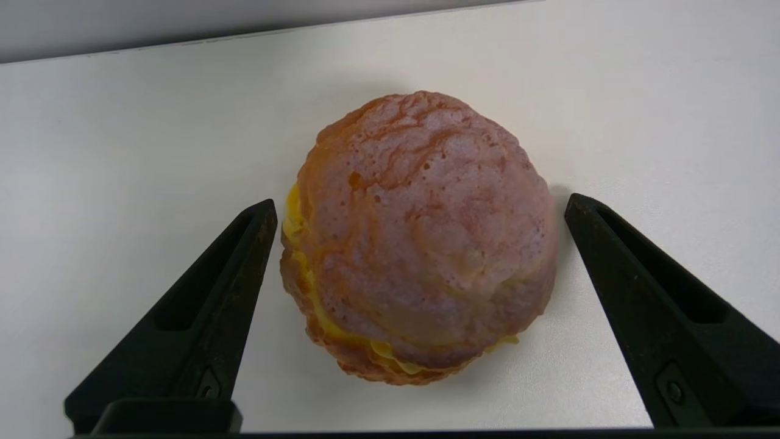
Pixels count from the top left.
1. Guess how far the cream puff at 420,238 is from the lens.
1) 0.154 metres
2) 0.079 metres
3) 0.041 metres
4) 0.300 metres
2
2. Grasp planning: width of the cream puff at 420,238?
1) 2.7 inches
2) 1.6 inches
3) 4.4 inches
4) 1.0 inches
1
